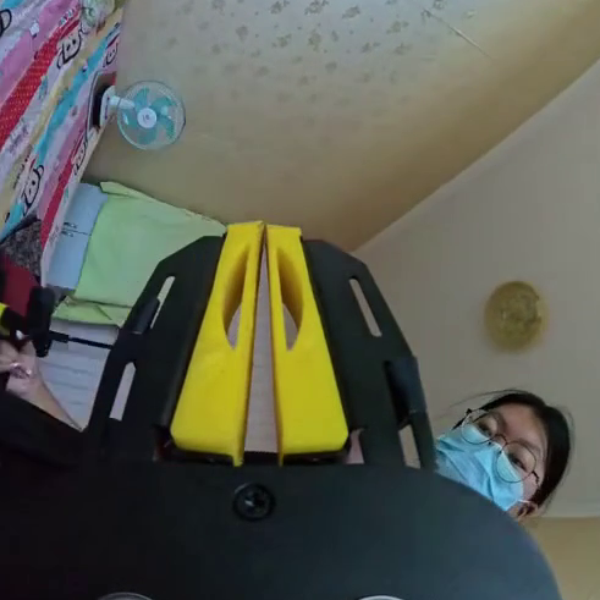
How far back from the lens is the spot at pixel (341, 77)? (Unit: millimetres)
1500 millimetres
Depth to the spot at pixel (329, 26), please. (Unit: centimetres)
124.1 centimetres
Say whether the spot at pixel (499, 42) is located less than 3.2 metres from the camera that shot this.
yes
